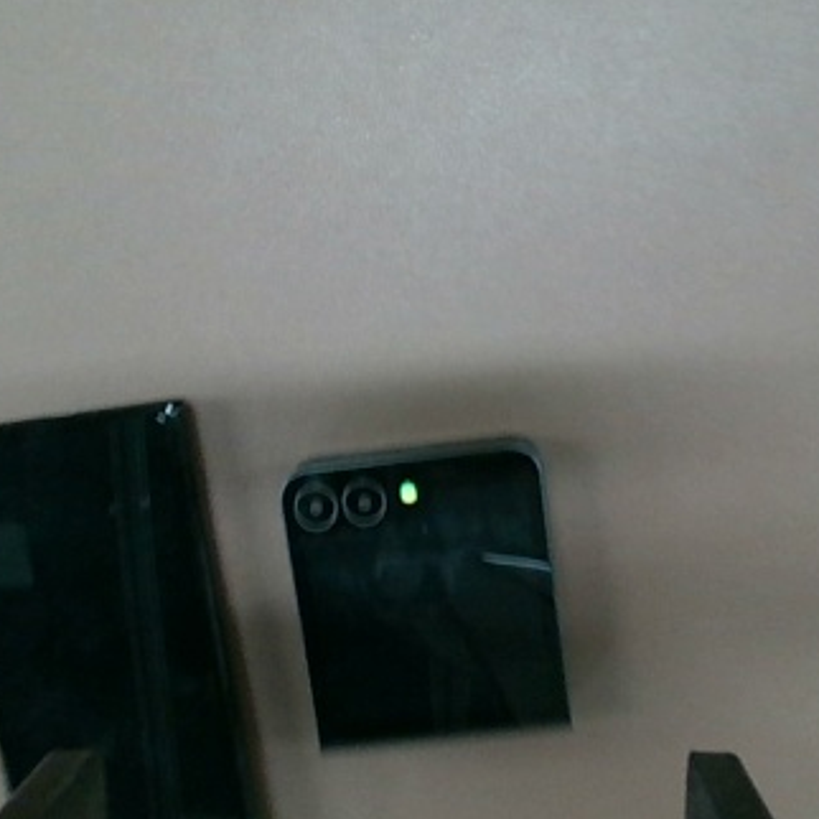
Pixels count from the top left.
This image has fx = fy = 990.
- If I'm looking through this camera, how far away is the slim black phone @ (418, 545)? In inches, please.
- 10.6 inches.
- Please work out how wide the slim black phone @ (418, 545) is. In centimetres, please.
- 7.1 centimetres.
